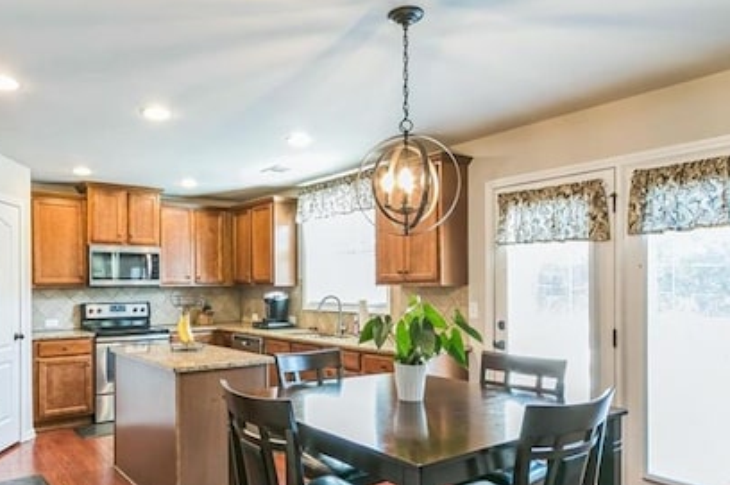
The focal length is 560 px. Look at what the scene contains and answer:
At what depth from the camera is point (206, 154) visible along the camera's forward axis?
454 cm

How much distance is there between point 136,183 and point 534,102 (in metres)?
3.91

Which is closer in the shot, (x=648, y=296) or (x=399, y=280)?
(x=648, y=296)

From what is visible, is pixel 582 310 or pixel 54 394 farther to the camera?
pixel 54 394

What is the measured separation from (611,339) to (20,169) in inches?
187

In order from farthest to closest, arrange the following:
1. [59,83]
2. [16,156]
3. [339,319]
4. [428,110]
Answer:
[339,319], [16,156], [428,110], [59,83]

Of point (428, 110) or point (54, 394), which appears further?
point (54, 394)

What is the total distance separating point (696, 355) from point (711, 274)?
0.44 m

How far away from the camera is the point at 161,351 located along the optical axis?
3.71 metres

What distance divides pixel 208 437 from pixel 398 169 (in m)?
1.92

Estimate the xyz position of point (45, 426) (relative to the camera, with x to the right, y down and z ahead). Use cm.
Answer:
(-301, 173, 488)

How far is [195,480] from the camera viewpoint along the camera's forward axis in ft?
10.2

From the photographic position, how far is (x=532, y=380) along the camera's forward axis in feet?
12.7

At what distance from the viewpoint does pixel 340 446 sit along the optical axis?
69.2 inches

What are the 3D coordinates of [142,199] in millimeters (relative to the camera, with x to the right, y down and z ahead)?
(-2362, -453, 5781)

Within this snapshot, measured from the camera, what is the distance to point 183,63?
2756 millimetres

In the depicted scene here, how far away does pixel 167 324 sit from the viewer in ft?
20.7

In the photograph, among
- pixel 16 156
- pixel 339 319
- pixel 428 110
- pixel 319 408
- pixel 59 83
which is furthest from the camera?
pixel 339 319

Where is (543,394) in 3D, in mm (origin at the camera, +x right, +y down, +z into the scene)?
(793, 693, 2597)

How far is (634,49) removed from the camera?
2.86 metres

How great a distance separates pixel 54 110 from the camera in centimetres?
333

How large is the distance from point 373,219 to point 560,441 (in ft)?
12.2

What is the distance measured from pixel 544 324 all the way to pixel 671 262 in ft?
2.81
